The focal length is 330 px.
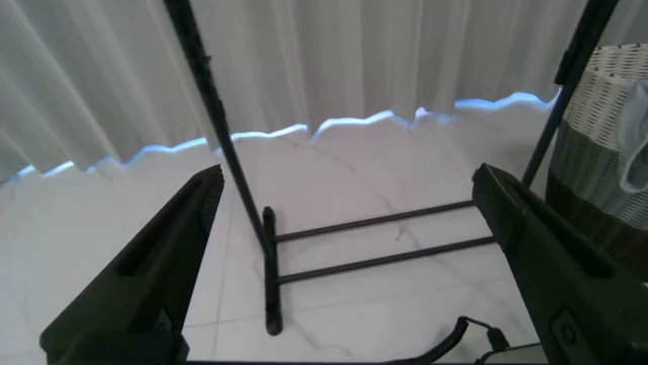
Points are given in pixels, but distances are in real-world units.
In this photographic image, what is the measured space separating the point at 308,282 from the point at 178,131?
0.880m

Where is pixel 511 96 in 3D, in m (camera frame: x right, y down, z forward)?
(0.823, -0.378, 1.426)

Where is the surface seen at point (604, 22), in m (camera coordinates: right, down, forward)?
(0.507, -0.289, 0.588)

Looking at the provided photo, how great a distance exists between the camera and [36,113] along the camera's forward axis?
1164 millimetres

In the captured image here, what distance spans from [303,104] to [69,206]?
0.946 metres

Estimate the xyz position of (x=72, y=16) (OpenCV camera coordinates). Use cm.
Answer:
(-80.0, -53.0, 102.8)

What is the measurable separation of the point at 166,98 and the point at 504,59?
1325 mm

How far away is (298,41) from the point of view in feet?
3.746

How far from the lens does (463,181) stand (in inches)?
43.73

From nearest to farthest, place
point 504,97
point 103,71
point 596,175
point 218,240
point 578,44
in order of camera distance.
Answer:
point 578,44
point 596,175
point 218,240
point 103,71
point 504,97

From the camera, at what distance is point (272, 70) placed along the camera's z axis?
1.241m

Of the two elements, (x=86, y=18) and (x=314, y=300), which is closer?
(x=314, y=300)

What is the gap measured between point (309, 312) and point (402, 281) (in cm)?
25.4

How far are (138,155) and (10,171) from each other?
0.502 m

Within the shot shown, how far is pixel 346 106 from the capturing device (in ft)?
4.527

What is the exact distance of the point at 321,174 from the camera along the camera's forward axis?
1202mm

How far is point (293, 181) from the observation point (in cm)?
118.7

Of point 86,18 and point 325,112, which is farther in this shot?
point 325,112

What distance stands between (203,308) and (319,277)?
313 mm

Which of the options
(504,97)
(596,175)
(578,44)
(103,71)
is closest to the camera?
(578,44)

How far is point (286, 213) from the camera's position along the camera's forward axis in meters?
1.075

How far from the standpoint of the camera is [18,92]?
111.5 centimetres

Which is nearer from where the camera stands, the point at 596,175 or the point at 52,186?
the point at 596,175
